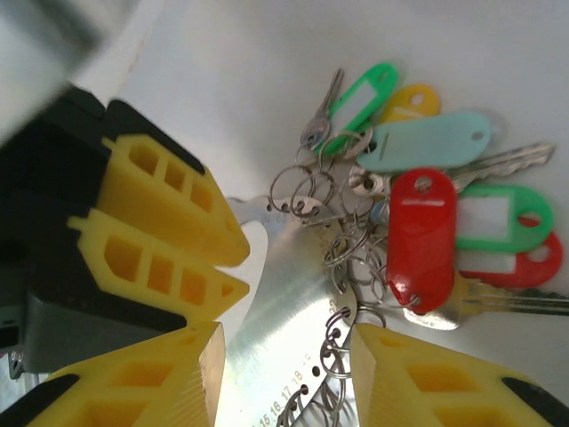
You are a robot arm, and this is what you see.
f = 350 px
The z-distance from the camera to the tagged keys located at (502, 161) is 0.116 metres.
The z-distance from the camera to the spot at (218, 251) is 0.136 metres.
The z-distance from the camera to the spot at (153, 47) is 0.295 metres.
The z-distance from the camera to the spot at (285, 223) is 0.172 metres.
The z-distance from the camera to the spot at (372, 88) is 0.150 metres.
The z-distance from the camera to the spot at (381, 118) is 0.147 metres.
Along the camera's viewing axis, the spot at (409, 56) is 0.146 metres out.
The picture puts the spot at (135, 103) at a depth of 0.297 metres.
